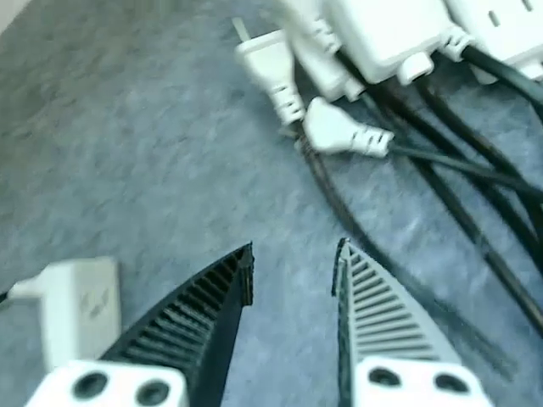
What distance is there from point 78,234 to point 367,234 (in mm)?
171

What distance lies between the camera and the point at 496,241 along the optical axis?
0.524 ft

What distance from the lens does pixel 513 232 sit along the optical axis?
0.158 meters

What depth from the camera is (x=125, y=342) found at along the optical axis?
0.283ft

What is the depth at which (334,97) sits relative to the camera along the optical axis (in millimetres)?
182

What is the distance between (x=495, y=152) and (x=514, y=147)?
0.016 metres

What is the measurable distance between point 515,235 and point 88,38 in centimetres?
26.0

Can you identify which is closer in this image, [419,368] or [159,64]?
[419,368]

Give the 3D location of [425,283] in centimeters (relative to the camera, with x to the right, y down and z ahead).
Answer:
(6.6, 3.4, 16.7)

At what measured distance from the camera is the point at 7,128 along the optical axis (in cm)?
25.5

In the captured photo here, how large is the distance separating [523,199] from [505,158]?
18 mm

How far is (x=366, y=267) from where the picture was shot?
114 mm

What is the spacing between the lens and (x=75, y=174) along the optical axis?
0.240m

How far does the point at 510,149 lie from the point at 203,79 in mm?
162

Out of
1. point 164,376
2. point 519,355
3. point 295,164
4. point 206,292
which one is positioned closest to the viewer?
point 164,376

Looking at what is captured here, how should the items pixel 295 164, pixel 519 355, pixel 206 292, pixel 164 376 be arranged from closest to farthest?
1. pixel 164 376
2. pixel 206 292
3. pixel 519 355
4. pixel 295 164

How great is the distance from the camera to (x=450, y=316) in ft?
0.530

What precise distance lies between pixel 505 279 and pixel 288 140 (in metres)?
0.115

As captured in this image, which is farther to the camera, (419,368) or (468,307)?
(468,307)

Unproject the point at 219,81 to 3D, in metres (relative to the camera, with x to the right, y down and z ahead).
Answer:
(-0.031, -0.071, 0.220)

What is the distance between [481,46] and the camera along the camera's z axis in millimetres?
150

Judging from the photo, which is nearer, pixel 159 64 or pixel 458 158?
pixel 458 158

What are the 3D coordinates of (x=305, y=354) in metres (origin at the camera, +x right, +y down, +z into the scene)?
(0.015, 0.070, 0.180)
